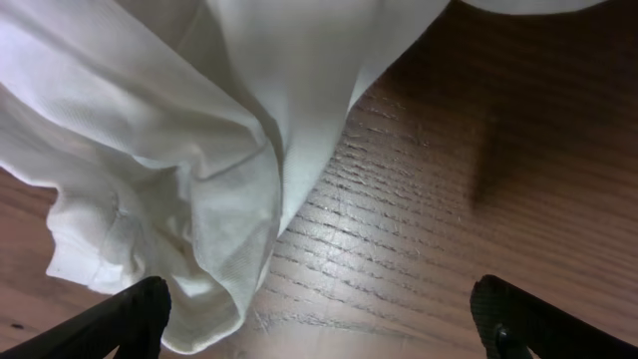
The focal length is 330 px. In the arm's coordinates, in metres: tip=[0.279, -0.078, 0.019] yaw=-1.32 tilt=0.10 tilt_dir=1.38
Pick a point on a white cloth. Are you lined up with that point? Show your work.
White cloth: at (177, 134)
Going straight down, the gripper lands at: (326, 232)
Error right in the picture ≈ -0.037 m
Error up in the picture ≈ 0.047 m
Picture right, in the arm's axes = (cos(yaw), sin(yaw)) = (cos(-1.32), sin(-1.32)) = (0.248, -0.969)
Picture up, in the arm's axes = (-sin(yaw), cos(yaw)) = (0.969, 0.248)
Move = error right × picture right + error up × picture up = -0.037 × (0.248, -0.969) + 0.047 × (0.969, 0.248) = (0.036, 0.048) m
New position = tip + move = (0.279, -0.078) + (0.036, 0.048) = (0.315, -0.030) m
Distance to move = √(0.036² + 0.048²) = 0.060 m
Lined up (within 0.02 m)? 0.060 ≥ 0.02, so no
